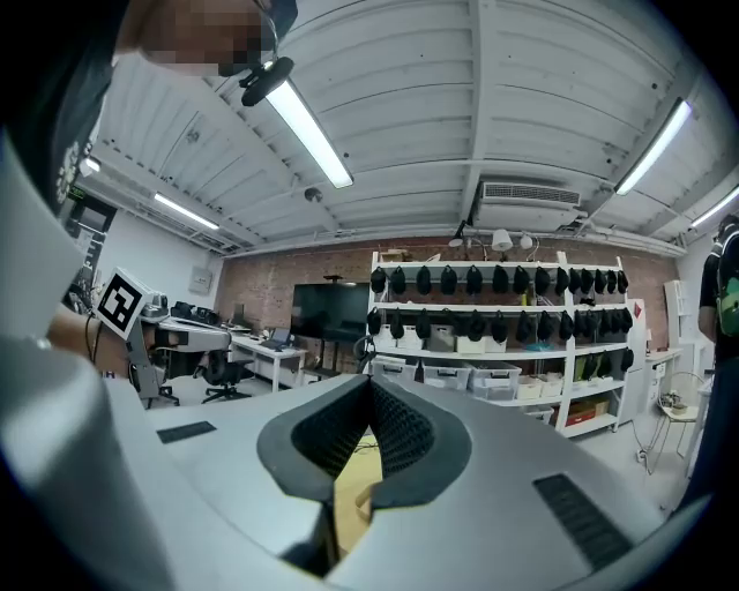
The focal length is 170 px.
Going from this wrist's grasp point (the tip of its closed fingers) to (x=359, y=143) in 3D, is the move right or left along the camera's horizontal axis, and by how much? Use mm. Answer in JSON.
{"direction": "left", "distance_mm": 98}

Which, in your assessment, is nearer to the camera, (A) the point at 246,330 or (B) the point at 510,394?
(B) the point at 510,394

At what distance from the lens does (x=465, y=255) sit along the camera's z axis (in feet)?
5.423

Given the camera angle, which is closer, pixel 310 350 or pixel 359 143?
pixel 359 143

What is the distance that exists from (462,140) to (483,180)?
55.6 cm

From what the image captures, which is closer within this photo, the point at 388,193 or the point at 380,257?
the point at 380,257

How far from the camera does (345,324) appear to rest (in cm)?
206.0

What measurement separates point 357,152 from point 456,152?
1.021 metres

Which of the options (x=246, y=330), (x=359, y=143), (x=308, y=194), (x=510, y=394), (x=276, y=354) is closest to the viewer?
(x=510, y=394)

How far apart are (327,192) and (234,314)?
298.3 cm

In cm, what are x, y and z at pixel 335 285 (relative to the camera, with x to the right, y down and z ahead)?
(-44.4, -5.5, 221.0)

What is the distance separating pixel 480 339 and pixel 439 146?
1.857m

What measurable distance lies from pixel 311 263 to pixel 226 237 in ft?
9.239

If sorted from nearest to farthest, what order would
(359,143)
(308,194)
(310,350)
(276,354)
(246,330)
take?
(359,143) → (308,194) → (276,354) → (310,350) → (246,330)

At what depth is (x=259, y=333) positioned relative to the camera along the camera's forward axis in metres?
3.137

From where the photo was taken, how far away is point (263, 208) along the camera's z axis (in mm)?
2603

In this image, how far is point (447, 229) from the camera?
2224 mm

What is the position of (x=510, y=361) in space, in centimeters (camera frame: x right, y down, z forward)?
(163.5, 83.7, 163.1)

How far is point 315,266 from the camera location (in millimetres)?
3009

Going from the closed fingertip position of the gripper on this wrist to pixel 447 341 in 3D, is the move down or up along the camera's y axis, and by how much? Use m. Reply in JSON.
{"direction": "down", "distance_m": 0.399}

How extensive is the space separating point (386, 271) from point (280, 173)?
170.0cm

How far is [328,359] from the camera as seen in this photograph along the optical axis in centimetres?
236.9

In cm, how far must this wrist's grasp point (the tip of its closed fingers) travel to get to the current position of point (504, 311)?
170.8

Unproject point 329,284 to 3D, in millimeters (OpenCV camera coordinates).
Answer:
(-528, -71, 2247)

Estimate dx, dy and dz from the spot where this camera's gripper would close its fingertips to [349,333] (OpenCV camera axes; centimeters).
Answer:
(-23.9, 45.5, 191.7)

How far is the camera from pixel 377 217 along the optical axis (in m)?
2.748

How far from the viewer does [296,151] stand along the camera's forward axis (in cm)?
154.5
